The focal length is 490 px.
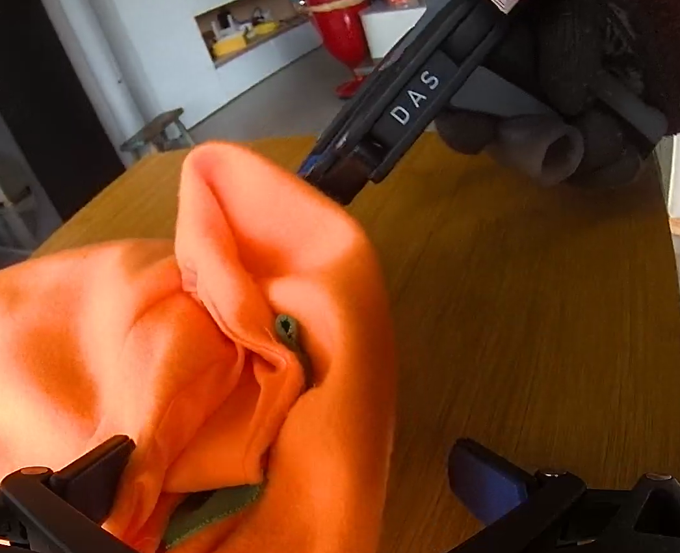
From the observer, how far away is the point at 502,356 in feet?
0.582

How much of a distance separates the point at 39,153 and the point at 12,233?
28.2cm

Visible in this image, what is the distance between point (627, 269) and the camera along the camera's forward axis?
19.1cm

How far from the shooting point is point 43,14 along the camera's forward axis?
50.62 inches

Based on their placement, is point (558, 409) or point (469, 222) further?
point (469, 222)

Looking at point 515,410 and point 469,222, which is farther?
point 469,222

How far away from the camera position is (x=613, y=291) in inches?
7.25

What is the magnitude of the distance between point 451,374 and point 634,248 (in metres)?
0.111

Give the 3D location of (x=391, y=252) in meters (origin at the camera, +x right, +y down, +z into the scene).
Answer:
(0.026, -0.012, 0.245)

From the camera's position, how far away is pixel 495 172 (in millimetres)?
277

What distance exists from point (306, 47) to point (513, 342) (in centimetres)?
336.3

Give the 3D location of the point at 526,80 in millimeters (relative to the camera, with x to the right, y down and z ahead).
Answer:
(72, -76, 167)

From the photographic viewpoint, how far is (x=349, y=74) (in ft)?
7.681

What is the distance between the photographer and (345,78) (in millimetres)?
2309

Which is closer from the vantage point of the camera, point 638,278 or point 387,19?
point 638,278

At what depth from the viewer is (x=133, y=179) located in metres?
0.462

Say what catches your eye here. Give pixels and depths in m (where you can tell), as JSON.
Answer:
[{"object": "orange fleece garment", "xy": [29, 364]}, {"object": "wooden table", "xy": [516, 318], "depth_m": 0.190}]

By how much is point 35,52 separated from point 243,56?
61.28 inches
